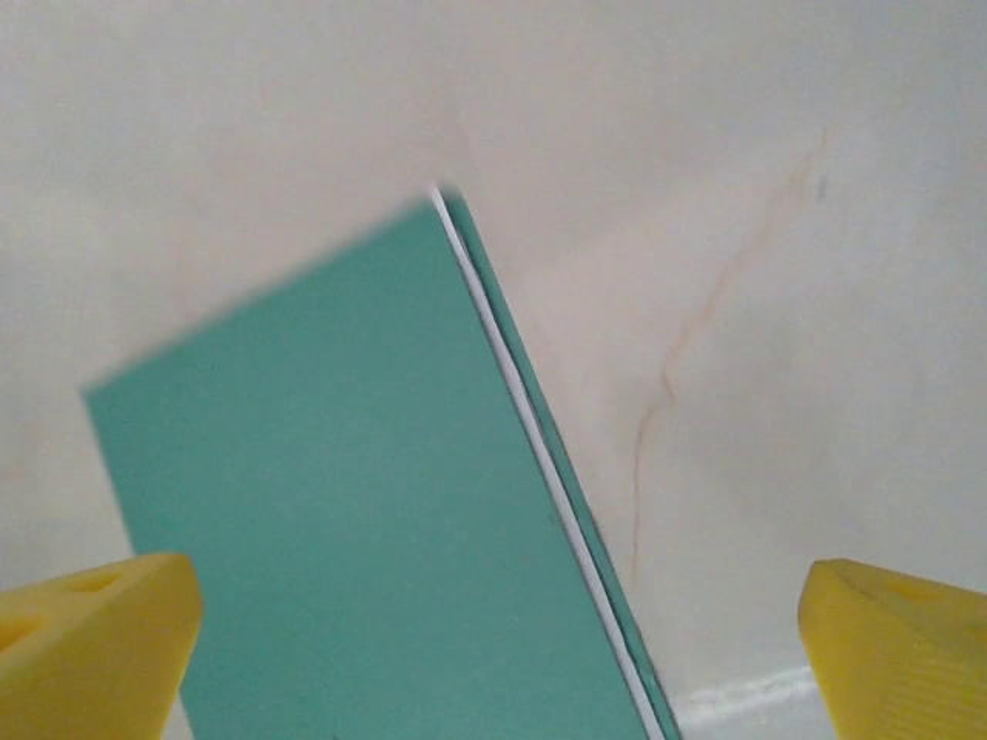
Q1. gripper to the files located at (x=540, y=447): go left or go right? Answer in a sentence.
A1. To reach the files located at (x=540, y=447), the hand has to go right.

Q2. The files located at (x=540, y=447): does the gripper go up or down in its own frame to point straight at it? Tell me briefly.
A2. It's down in the gripper's frame.

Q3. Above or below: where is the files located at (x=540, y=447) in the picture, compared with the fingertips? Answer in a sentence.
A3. The files located at (x=540, y=447) appears above the fingertips in the picture.

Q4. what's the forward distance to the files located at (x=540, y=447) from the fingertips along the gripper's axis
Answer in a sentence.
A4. Along where the gripper points, the separation between its tips and the files located at (x=540, y=447) is 14.3 centimetres.

